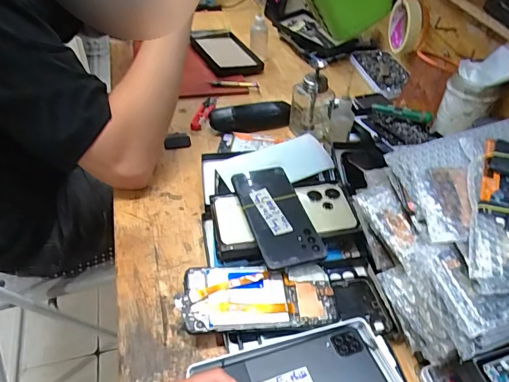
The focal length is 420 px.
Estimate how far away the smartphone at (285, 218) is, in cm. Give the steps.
Edge pixels: (260, 169), (300, 265)
Actual size across the line of sight ≈ 12.7 cm
Apparent size = √((300 - 260)² + (265 - 169)²) = 104 px
Depth = focal length × actual size / apparent size = 420 × 12.7 / 104 = 51.3 cm
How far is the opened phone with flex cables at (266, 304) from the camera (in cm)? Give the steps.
Edge pixels: (174, 302), (333, 293)
Actual size across the line of sight ≈ 17.1 cm
Apparent size = √((333 - 174)² + (302 - 293)²) = 159 px
Depth = focal length × actual size / apparent size = 420 × 17.1 / 159 = 45.2 cm
